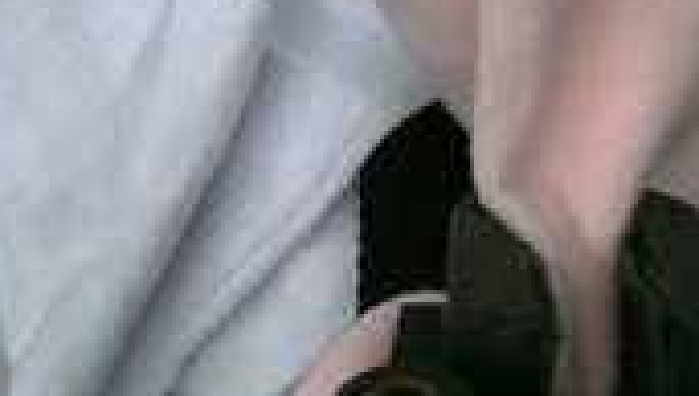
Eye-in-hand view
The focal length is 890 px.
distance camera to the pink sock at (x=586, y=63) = 0.08m.
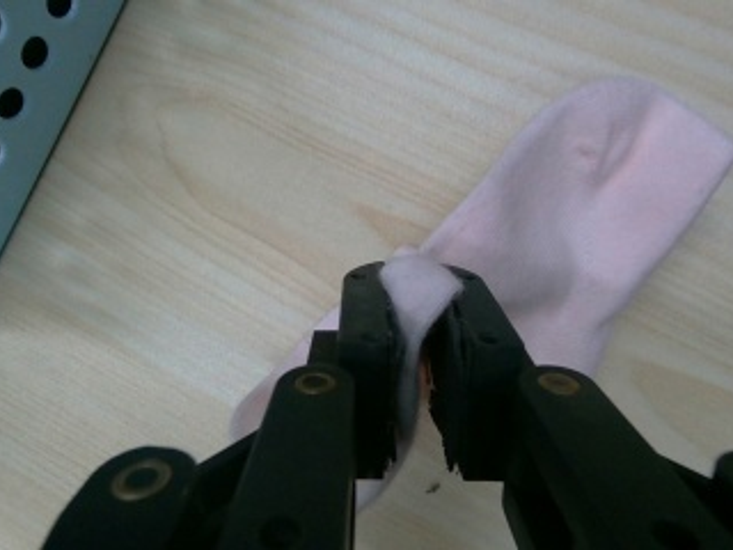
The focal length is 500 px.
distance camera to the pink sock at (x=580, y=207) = 0.11m.
